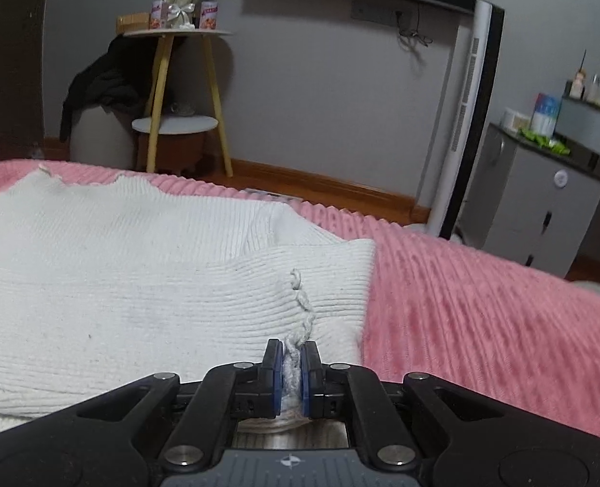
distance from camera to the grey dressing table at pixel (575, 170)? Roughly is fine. Along the camera's viewing axis, the grey dressing table at pixel (575, 170) is 37 inches out.
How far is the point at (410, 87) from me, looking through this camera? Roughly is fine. The camera sees the point at (410, 87) at a depth of 56 inches.
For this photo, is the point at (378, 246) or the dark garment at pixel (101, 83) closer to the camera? In the depth comparison of the point at (378, 246) and the dark garment at pixel (101, 83), the closer one is the point at (378, 246).
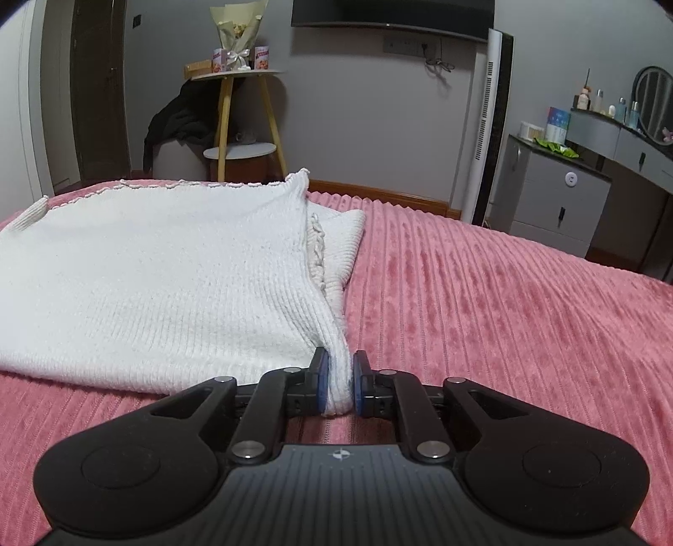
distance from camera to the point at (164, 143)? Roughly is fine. Along the camera's viewing axis, the point at (164, 143) is 53 inches out.
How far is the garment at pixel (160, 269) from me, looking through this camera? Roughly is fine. The camera sees the garment at pixel (160, 269) at a depth of 7 inches.
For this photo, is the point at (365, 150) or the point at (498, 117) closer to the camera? In the depth comparison of the point at (365, 150) and the point at (498, 117), the closer one is the point at (498, 117).
